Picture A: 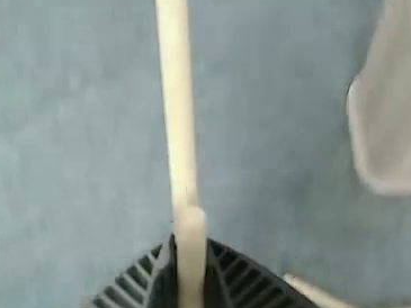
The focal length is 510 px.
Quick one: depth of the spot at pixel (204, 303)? ~0.123 m
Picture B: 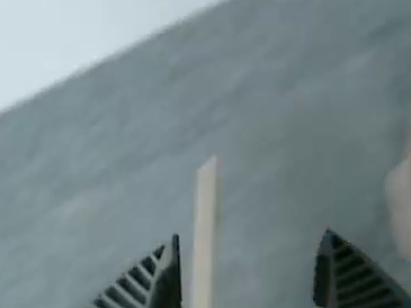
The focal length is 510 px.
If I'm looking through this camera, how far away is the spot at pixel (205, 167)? ~0.380 m
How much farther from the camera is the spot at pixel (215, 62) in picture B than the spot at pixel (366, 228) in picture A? 0.123 m
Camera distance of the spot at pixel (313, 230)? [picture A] ~0.301 m
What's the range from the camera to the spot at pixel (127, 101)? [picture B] ~0.422 m
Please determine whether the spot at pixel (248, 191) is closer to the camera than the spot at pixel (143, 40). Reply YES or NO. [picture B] YES
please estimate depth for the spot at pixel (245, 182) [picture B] ~0.368 m
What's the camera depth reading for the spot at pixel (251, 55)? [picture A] ~0.334 m
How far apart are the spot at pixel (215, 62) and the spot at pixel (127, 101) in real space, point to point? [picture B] ~0.079 m
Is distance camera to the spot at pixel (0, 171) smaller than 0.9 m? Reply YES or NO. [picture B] YES
